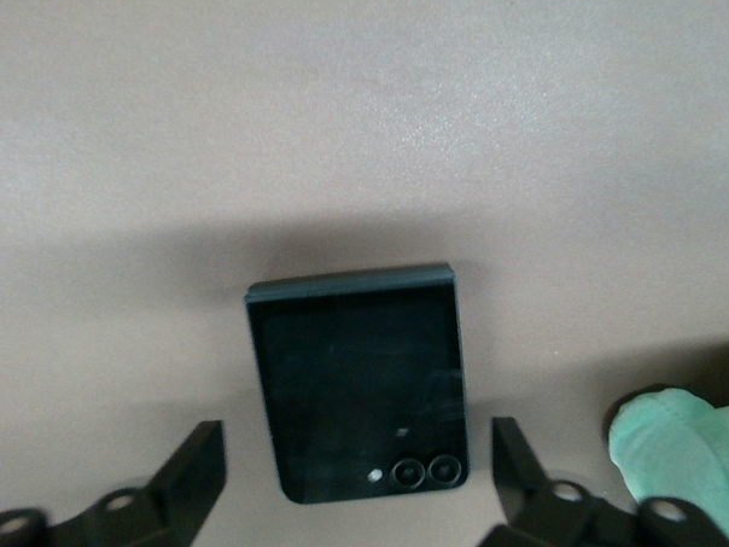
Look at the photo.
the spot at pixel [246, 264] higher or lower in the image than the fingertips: higher
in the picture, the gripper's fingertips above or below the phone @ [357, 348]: below
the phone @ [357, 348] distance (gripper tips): 1.2 in
